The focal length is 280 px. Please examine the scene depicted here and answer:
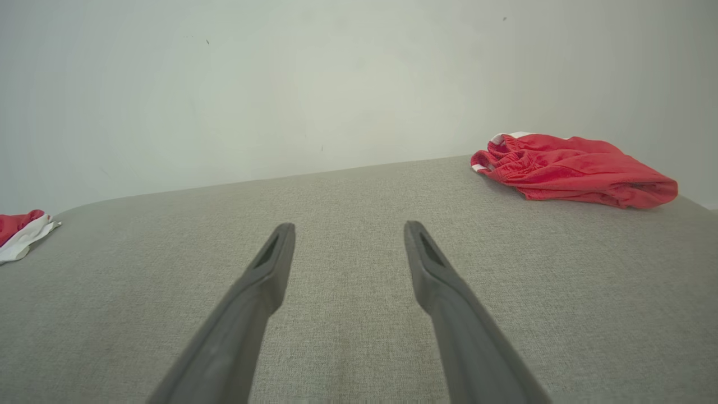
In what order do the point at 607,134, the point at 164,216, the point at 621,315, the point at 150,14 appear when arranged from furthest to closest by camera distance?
the point at 607,134 > the point at 150,14 > the point at 164,216 > the point at 621,315

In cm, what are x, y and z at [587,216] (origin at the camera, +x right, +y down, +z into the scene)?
(23.2, -0.7, 27.2)

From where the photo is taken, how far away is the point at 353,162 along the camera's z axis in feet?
2.127

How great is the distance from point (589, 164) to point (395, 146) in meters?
0.387

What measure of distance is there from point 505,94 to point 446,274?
2.020 feet

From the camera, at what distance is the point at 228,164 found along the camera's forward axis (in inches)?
26.25

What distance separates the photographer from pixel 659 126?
56.2 cm

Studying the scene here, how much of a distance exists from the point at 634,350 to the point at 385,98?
1.811 feet

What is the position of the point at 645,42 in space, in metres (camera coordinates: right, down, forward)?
(0.555, -0.351, 0.491)

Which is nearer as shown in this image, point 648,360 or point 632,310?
point 648,360

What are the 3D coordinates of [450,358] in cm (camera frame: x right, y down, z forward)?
(2.3, 3.5, 7.0)

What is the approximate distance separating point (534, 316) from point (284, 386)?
180 millimetres

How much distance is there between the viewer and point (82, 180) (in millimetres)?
710

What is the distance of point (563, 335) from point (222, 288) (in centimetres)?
27.4

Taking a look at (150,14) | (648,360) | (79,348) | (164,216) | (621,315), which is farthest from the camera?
(150,14)

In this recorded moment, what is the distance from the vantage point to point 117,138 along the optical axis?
25.54 inches

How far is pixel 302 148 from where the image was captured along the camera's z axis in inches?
25.17

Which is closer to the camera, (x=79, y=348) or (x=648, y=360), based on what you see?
(x=648, y=360)

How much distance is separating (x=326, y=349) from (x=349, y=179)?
28.2 cm

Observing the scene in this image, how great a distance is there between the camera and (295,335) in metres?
0.206

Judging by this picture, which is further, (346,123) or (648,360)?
(346,123)

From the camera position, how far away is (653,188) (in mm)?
263

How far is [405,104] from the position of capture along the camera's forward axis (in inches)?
22.86
